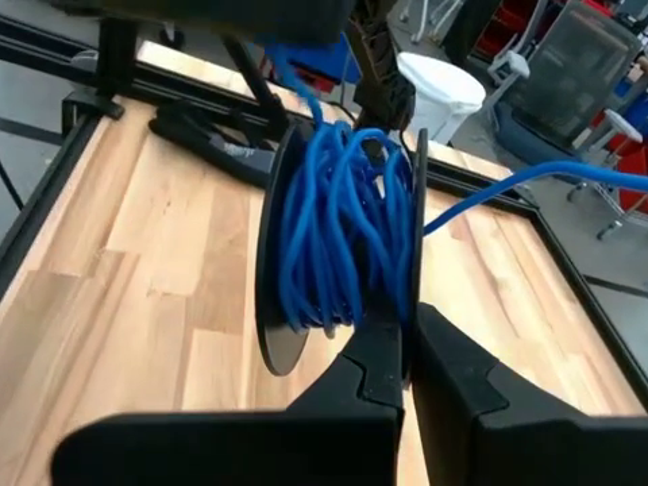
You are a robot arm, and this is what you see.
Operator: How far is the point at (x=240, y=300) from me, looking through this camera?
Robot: Roughly 0.44 m
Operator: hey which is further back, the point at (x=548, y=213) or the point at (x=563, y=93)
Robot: The point at (x=548, y=213)
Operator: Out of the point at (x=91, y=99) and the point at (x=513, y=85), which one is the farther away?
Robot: The point at (x=513, y=85)
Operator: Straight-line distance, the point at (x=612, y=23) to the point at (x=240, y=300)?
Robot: Roughly 2.43 m
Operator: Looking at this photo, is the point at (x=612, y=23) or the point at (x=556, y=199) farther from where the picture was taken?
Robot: The point at (x=556, y=199)
